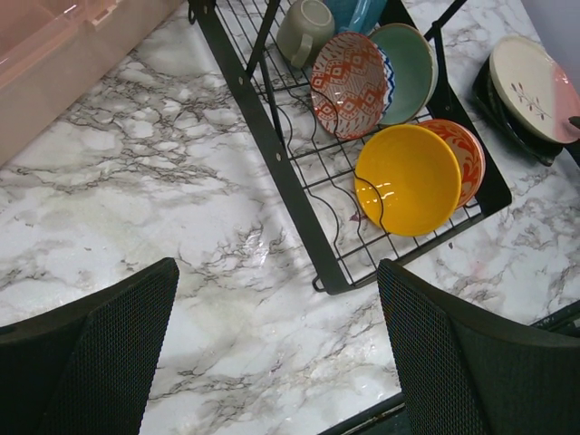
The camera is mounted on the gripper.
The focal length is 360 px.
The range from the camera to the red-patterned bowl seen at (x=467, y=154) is 0.393 m.
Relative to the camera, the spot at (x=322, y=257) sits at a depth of 0.356 m.
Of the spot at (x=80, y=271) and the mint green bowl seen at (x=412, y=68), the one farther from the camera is the mint green bowl seen at (x=412, y=68).
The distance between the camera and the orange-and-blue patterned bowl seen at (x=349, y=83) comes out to 0.443 m.
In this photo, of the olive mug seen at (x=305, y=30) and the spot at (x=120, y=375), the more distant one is the olive mug seen at (x=305, y=30).
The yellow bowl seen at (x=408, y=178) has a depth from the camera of 0.411 m.
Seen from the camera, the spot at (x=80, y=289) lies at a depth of 0.321 m.
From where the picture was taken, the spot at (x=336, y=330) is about 0.396 m away.
